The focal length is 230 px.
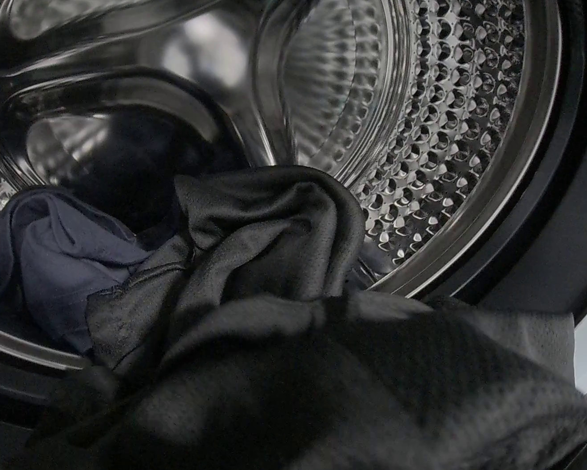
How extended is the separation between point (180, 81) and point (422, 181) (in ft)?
0.926

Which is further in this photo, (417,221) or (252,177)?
(417,221)

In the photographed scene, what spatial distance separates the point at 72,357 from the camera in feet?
0.205

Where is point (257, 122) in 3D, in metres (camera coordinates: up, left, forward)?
(0.121, 0.036, 0.236)

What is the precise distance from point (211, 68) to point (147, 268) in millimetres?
187

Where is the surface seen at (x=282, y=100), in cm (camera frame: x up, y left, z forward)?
(14.9, 0.9, 24.1)

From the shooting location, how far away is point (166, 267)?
129 millimetres

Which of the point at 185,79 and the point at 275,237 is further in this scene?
the point at 185,79

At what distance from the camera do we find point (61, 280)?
84 millimetres

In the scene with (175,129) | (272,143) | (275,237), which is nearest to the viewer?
(275,237)

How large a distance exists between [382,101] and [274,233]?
0.281 metres

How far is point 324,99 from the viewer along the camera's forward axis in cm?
28.7

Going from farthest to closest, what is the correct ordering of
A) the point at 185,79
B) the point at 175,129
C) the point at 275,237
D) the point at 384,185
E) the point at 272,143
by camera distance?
the point at 384,185, the point at 272,143, the point at 175,129, the point at 185,79, the point at 275,237

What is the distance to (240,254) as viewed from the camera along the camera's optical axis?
0.131 metres

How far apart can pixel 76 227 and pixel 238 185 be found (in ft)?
0.359

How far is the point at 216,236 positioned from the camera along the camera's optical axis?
151 millimetres

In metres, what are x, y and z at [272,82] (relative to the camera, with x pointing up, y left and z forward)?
(0.158, 0.018, 0.219)

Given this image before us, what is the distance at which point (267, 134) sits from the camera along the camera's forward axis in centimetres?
25.3

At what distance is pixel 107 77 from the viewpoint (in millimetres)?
151

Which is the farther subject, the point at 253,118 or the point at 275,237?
the point at 253,118

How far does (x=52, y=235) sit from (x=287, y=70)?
256mm

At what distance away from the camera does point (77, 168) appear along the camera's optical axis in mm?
191

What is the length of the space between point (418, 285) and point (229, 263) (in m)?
0.115
